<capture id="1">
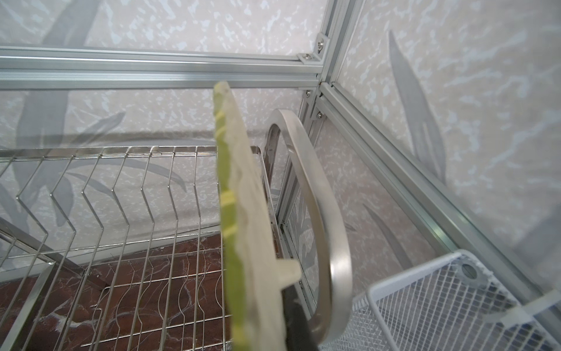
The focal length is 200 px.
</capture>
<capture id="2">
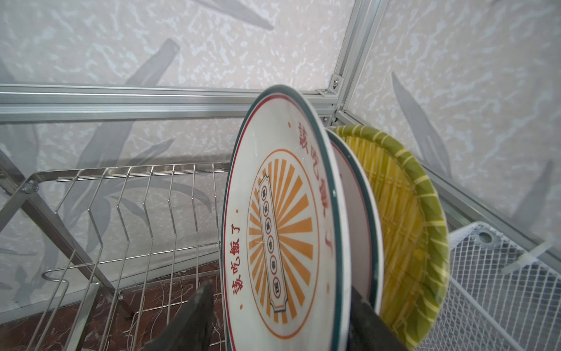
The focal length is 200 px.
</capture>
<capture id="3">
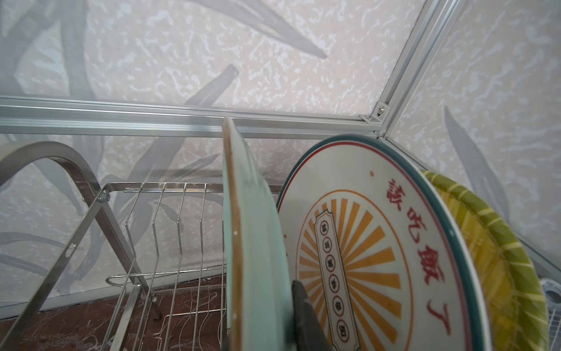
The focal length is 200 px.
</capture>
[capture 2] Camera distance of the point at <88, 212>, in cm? ~34.2 cm
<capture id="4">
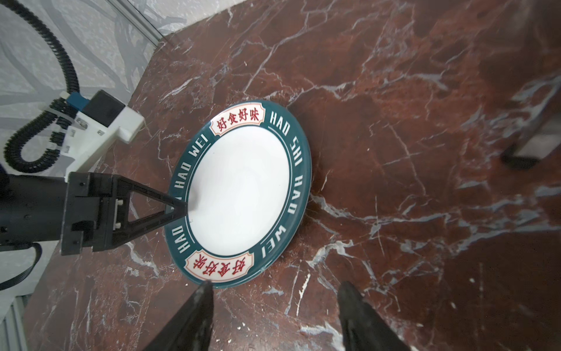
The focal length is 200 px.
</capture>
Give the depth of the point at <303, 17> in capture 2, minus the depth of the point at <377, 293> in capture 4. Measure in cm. 14.3 cm
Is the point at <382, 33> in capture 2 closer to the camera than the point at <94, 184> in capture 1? Yes
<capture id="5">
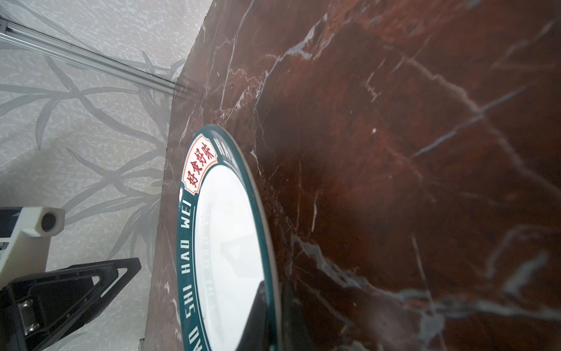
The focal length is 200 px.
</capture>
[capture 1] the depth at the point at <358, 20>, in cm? ~24.9 cm
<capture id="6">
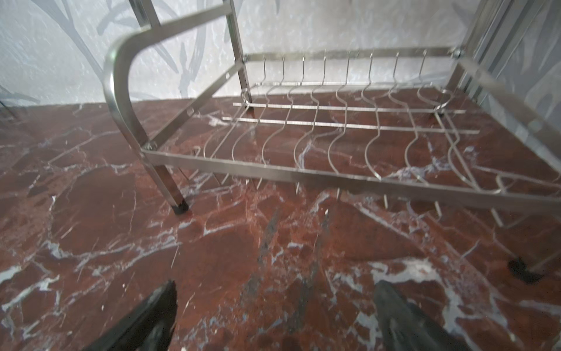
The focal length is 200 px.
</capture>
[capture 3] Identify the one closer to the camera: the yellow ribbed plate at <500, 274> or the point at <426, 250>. The point at <426, 250>
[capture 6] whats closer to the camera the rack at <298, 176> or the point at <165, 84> The rack at <298, 176>
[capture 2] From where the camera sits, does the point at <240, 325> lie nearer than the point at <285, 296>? No
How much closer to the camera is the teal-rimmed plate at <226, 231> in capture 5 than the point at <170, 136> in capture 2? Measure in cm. 14.9 cm
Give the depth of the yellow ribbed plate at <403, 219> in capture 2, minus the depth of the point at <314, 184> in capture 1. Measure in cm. 2.3 cm
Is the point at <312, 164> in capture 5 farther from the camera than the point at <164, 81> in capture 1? No
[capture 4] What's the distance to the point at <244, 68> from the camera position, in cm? ~31.9 cm
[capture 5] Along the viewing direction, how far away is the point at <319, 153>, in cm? ~10.8 cm
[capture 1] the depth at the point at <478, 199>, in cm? ~16.5 cm
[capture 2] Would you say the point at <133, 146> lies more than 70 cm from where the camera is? No
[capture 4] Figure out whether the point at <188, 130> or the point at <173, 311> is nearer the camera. The point at <173, 311>
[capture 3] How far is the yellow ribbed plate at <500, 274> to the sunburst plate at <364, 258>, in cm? ~7.9 cm
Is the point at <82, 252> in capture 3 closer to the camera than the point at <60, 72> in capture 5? Yes
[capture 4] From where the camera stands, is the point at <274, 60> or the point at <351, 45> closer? The point at <351, 45>
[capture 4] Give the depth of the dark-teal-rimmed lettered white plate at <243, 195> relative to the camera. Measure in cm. ~22.6 cm
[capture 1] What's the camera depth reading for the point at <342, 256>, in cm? ~9.3 cm
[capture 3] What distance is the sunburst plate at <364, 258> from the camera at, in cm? ~13.1 cm
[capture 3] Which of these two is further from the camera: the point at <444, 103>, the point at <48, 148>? The point at <444, 103>
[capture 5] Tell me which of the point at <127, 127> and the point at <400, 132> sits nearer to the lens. The point at <400, 132>
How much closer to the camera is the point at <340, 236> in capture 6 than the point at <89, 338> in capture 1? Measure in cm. 16.7 cm
